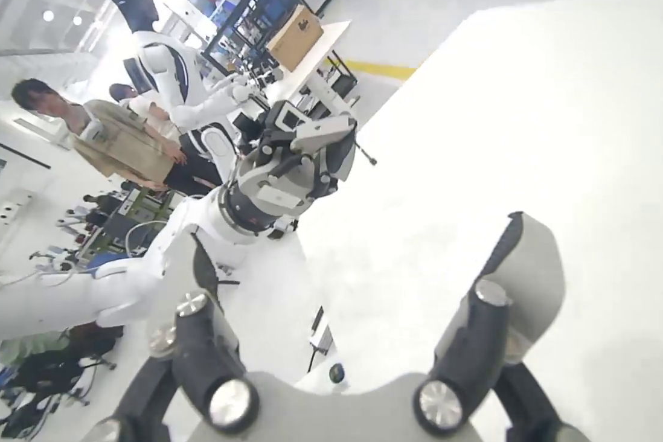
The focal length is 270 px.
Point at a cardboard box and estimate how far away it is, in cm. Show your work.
Pixel: (294, 40)
Edges: (278, 61), (314, 15)
Size in the image = √((314 - 278)² + (61 - 15)²) = 58 px
Actual size ≈ 32.1 cm
Distance from the camera = focal length × actual size / size in the image = 270 × 32.1 / 58 = 149.4 cm
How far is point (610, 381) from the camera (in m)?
0.19
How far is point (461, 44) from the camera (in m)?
0.53
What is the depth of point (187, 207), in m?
0.31
